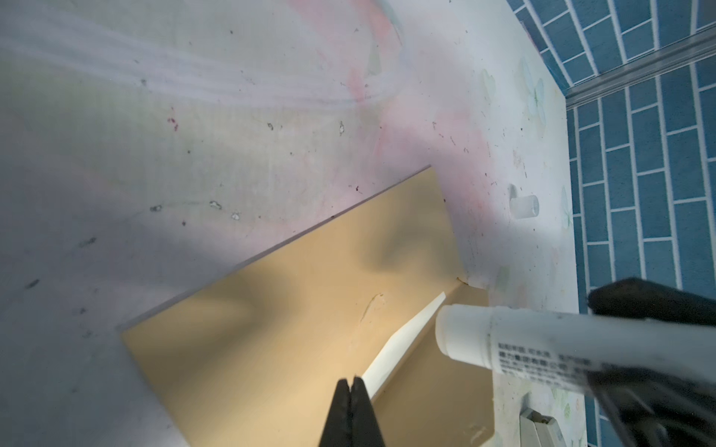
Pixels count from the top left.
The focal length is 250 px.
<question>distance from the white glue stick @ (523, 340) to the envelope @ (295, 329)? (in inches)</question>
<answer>3.9 inches</answer>
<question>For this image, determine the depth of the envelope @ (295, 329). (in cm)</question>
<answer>13.0 centimetres</answer>
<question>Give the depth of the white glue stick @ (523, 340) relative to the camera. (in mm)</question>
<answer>90 millimetres</answer>
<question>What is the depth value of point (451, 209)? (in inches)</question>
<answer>9.1 inches</answer>
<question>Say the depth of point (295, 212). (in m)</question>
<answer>0.135 metres</answer>
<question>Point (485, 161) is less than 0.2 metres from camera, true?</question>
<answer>No</answer>
